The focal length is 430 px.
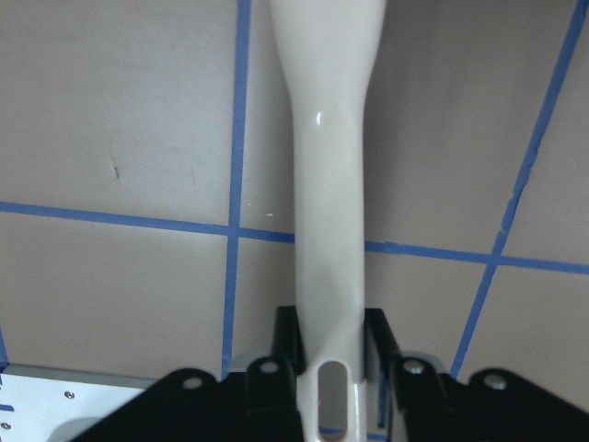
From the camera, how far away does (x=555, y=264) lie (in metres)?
0.397

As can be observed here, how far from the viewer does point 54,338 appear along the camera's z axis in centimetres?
44.5

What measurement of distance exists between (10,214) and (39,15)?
17.5 cm

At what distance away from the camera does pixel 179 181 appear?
0.369 metres

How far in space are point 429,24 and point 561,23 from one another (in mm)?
96

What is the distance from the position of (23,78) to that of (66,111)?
3.8cm

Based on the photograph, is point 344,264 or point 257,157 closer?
point 344,264

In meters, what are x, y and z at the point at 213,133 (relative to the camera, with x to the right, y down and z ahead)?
(-0.072, -0.070, 0.351)

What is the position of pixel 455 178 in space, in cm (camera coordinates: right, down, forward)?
(12.9, -3.6, 36.3)

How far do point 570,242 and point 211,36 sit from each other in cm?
35.3

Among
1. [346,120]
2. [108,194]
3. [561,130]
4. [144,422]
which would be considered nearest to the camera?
[144,422]

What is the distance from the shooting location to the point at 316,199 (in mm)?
144

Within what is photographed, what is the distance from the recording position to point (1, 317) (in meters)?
0.435

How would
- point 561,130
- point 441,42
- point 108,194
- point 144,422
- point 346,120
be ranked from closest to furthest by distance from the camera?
point 144,422
point 346,120
point 441,42
point 561,130
point 108,194

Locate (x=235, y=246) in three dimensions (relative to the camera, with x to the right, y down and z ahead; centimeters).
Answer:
(-6.1, 2.4, 39.5)

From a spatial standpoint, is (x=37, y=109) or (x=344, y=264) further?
(x=37, y=109)

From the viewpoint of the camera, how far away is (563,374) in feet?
1.484

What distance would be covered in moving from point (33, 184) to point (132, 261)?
0.106 metres

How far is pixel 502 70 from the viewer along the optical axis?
1.071 ft

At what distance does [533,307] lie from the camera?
41.7 centimetres

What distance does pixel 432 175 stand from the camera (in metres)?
0.363

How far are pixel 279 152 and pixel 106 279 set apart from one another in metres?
0.211

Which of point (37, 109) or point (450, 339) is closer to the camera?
point (37, 109)
